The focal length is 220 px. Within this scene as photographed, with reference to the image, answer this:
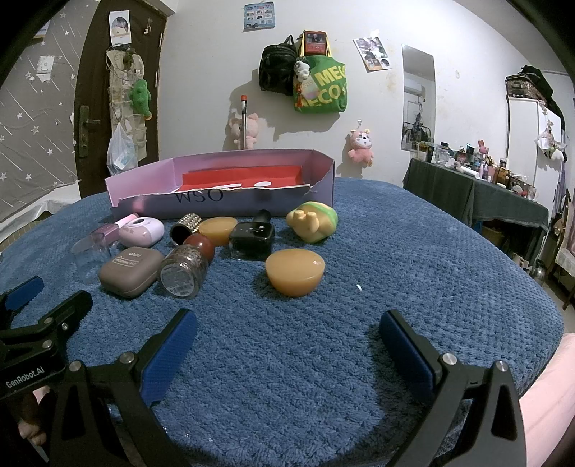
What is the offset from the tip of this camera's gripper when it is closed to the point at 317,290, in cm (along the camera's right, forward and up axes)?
(1.8, 1.0, 1.0)

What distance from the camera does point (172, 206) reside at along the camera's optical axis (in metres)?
0.239

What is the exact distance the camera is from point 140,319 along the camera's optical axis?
0.108 meters

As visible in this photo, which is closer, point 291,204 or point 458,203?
point 291,204

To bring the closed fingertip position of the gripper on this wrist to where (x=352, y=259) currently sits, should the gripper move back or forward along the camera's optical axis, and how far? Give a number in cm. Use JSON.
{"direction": "forward", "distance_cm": 4.3}

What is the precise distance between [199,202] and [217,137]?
131.4 centimetres

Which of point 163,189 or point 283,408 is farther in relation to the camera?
point 163,189

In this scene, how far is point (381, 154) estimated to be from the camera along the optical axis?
52.60 inches

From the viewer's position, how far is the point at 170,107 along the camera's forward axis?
1.156 metres

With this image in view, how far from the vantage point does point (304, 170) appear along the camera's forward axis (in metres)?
0.426

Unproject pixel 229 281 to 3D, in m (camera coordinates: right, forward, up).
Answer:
(-0.040, 0.147, -0.022)

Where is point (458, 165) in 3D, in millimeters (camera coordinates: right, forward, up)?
(1165, 1097, 573)

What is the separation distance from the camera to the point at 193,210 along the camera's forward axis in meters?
0.246

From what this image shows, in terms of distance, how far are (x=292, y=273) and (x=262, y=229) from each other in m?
0.063

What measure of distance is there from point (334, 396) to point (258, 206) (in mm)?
209

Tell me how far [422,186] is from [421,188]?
0.014 m

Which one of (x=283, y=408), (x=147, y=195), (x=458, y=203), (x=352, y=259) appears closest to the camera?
(x=283, y=408)

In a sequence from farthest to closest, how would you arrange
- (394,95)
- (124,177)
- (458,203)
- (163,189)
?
(394,95) → (458,203) → (163,189) → (124,177)

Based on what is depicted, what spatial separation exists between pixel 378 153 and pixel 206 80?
1291 mm

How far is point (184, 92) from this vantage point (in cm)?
110.8

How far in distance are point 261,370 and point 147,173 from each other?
0.399m

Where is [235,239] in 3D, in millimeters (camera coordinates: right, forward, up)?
(-40, 166, 8)

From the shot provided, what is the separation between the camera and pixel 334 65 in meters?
0.940

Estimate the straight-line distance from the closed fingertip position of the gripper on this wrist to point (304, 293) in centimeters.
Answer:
1.3

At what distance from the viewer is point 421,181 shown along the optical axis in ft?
3.988

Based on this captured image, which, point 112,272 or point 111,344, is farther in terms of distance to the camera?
point 112,272

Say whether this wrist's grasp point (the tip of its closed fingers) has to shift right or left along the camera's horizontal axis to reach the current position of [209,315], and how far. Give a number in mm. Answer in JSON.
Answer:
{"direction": "left", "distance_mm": 46}
